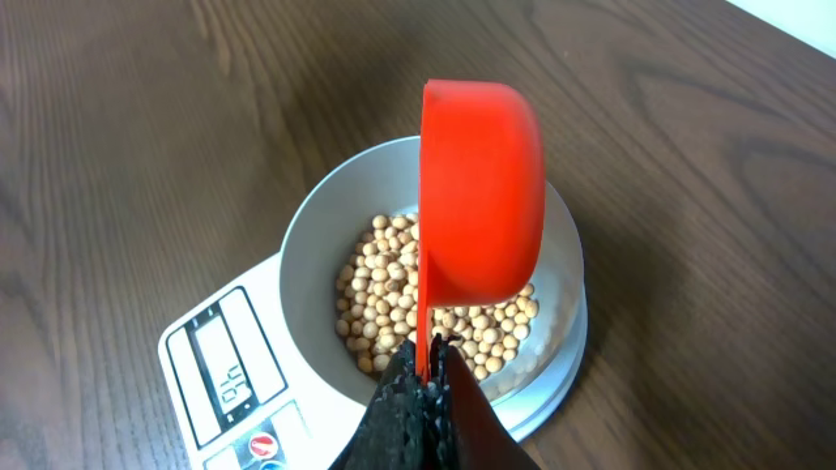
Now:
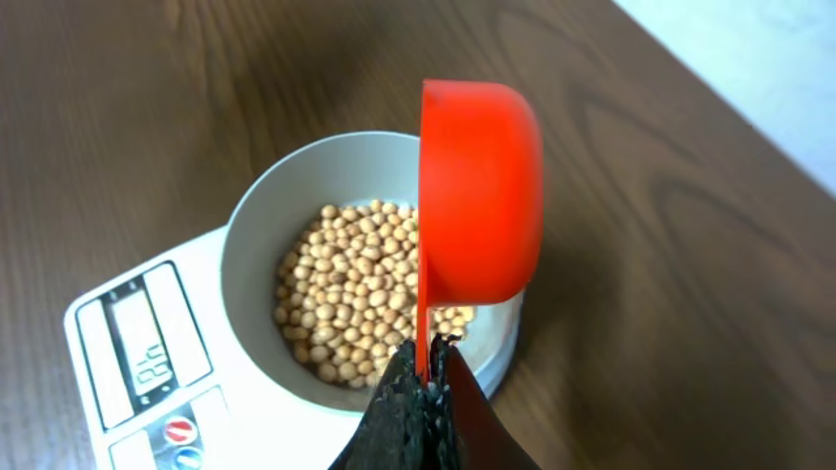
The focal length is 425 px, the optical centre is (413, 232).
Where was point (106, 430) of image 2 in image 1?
[200, 447]
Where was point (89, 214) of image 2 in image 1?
[170, 252]
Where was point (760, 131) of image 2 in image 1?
out of view
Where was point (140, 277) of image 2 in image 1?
[216, 304]
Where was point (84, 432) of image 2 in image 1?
[183, 450]
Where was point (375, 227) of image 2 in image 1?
hidden
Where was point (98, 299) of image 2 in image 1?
[183, 327]
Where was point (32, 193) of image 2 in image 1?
[123, 239]
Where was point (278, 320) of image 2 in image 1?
[341, 332]
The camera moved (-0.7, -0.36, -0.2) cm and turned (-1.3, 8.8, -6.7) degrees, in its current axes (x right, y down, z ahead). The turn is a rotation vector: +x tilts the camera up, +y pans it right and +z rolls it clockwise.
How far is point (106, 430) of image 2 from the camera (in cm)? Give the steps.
In image 1: (200, 447)
Lens distortion: small
Corrected for the turn = (200, 447) rotated by (1.3, -8.8, 6.7) degrees = (88, 423)
Disparity in x = 88 - 106 = -18 px
Pixels from centre = 88 - 413 = -325 px
Depth = (focal length * move right - pixels from centre * move ahead) / disparity = (425 * (-0.7) - (-325) * (-0.2)) / (-18) = (-297.5 - 65) / (-18) = -362.5 / (-18) = 20.1 cm
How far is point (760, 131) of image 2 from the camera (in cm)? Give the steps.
In image 1: out of view, so can't triangulate
Depth by eye: about 32.4 cm
